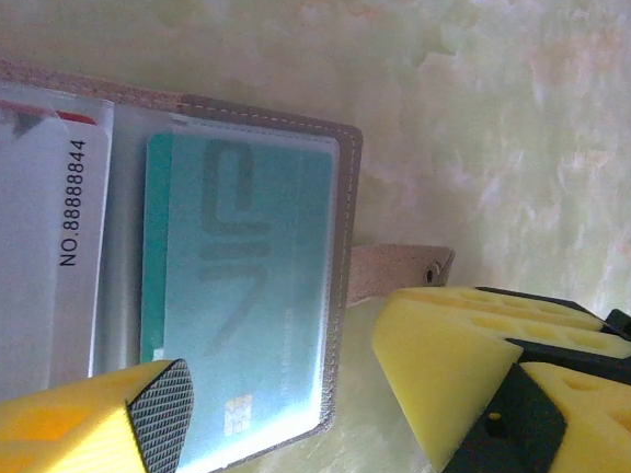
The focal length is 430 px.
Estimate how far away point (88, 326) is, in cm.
8.9
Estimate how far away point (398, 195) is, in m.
0.169
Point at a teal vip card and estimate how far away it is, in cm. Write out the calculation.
Pixel: (240, 200)
Edge pixels: (229, 464), (243, 126)
Span in pixels = √((243 − 229)² + (464 − 126)²) = 338 px
Actual span ≈ 9.5 cm
Distance from the camera = focal length × actual span ÷ span in pixels = 430 × 9.5 ÷ 338 = 12.1 cm
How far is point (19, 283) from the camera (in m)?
0.080
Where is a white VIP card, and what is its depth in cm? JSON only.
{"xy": [50, 159], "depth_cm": 8.1}
